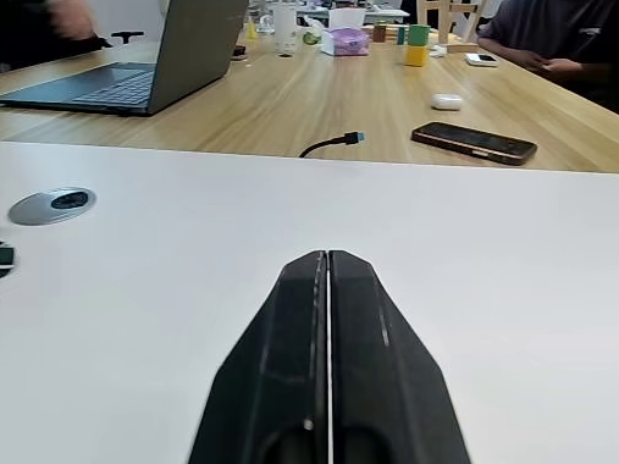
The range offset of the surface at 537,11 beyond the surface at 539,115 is 0.54 meters.
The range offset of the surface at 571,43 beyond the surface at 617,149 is 0.63 meters.
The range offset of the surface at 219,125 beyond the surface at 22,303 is 0.30 meters.
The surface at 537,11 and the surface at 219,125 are 1.17 meters apart.
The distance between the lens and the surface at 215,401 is 0.06 meters.
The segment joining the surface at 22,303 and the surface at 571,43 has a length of 1.42 meters.
